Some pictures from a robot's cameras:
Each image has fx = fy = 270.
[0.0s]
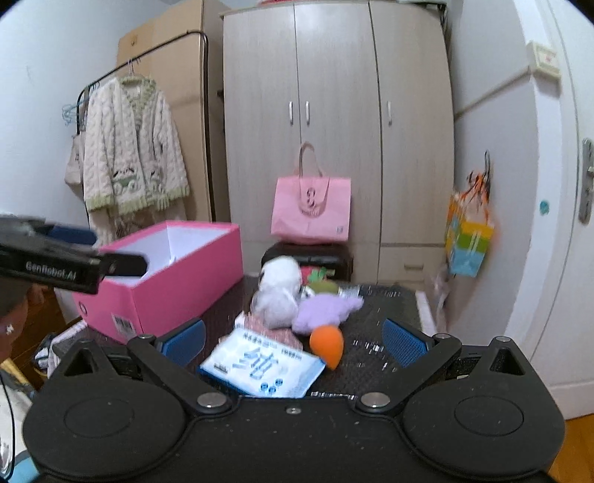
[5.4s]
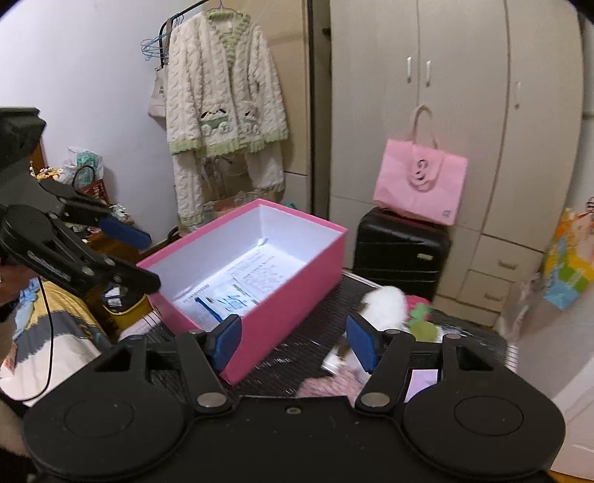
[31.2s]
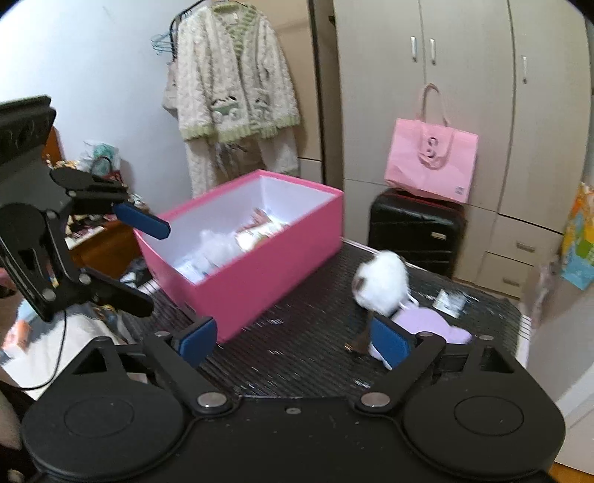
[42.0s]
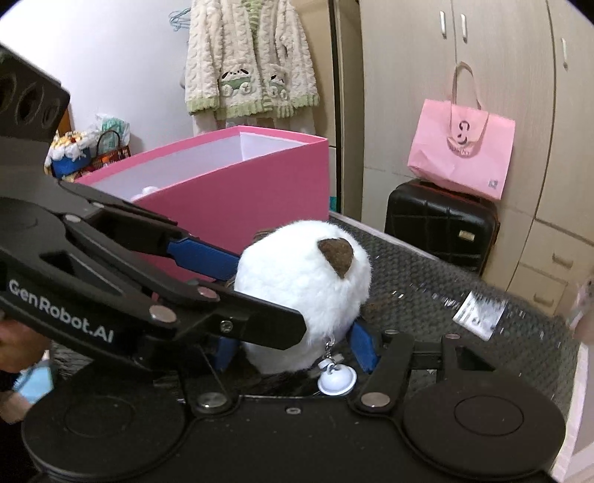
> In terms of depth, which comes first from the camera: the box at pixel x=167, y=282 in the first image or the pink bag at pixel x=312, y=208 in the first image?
The box, I think.
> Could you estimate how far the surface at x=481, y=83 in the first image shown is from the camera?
Looks like 675 millimeters.
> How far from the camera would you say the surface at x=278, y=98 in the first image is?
Somewhere near 1078 millimeters.
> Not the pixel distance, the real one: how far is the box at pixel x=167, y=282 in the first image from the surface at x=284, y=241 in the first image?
Approximately 855 millimeters.
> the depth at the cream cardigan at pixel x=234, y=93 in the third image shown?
That's 968 millimeters.
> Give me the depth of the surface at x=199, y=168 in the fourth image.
About 410 millimeters from the camera.
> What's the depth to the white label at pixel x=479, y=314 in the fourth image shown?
It's roughly 206 millimeters from the lens.
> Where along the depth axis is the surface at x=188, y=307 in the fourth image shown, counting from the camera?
Its depth is about 82 millimeters.
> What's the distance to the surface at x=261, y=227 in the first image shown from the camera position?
1287 millimeters from the camera.
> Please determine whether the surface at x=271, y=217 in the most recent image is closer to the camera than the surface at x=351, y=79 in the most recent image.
Yes
